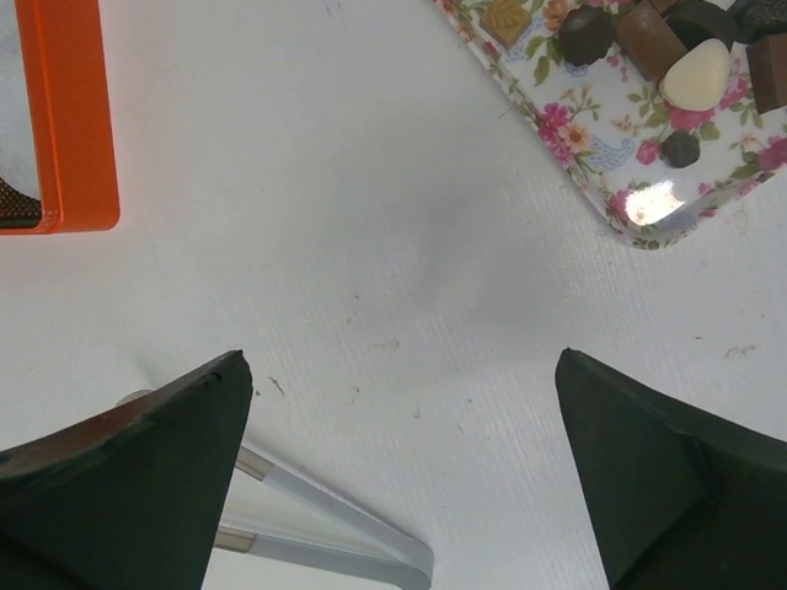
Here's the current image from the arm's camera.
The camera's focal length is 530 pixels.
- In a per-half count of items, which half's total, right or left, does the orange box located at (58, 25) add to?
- Left.
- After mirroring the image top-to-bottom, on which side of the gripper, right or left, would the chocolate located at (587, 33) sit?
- Right.
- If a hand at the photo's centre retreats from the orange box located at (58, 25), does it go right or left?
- Right.
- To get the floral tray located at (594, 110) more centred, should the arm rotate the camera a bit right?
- Yes.
